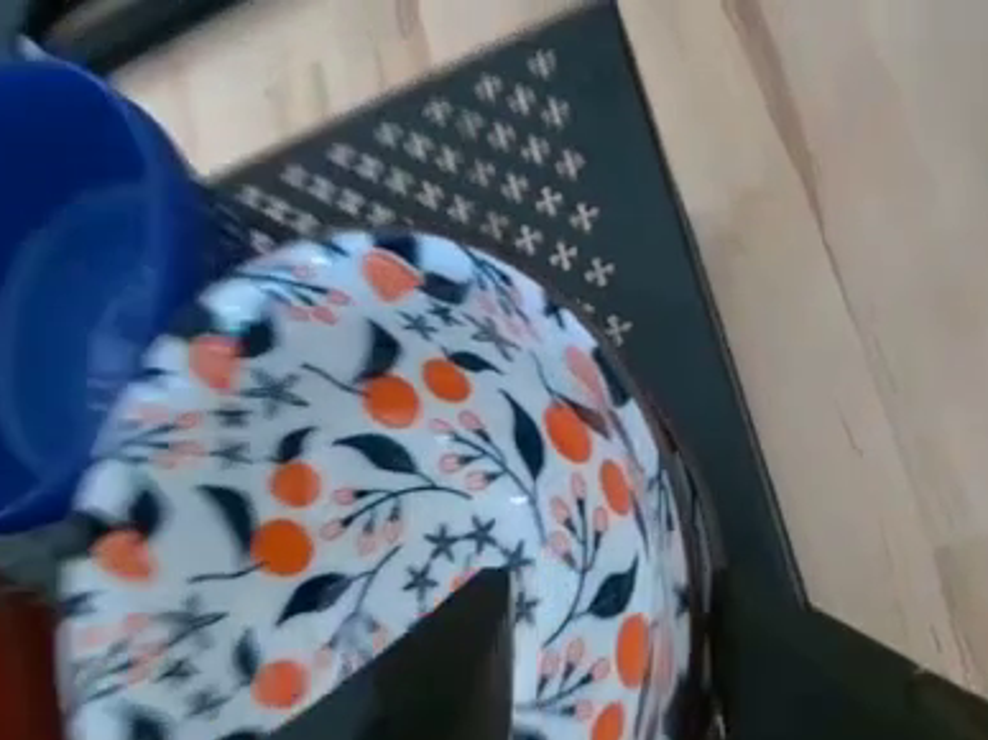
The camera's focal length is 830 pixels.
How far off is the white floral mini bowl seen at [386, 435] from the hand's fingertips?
62 millimetres
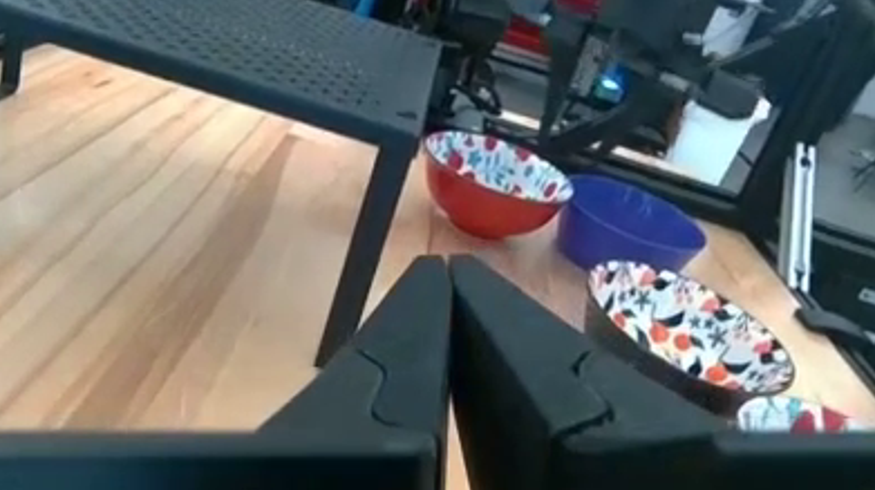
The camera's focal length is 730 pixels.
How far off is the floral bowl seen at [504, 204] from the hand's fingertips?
432 millimetres
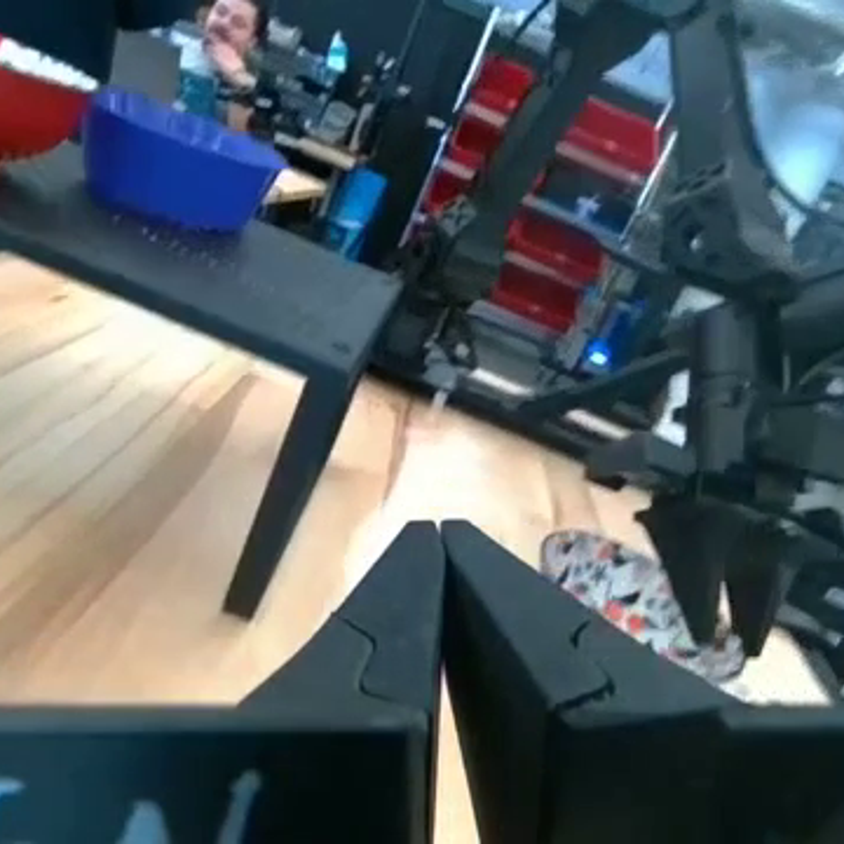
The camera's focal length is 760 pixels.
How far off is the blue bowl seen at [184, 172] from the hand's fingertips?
343 millimetres
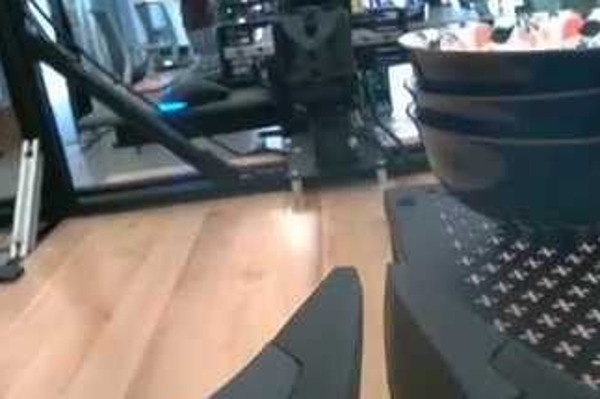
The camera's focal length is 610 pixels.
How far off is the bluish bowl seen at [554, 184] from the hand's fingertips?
128 millimetres
